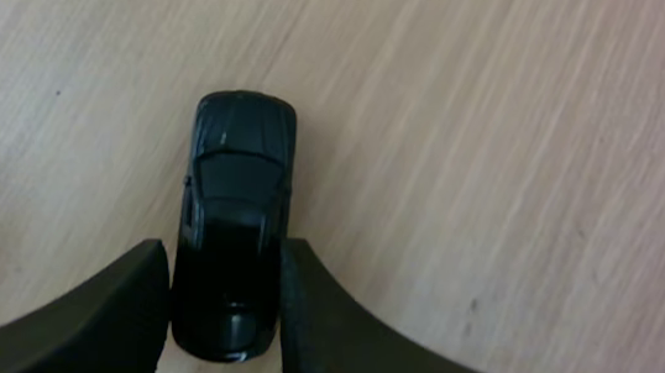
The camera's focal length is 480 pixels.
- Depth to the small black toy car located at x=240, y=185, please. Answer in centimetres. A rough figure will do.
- It's roughly 11 centimetres from the lens.
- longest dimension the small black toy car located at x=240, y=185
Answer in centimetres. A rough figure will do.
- Somewhere around 6 centimetres.
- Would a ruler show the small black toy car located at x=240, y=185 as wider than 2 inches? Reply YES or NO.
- NO
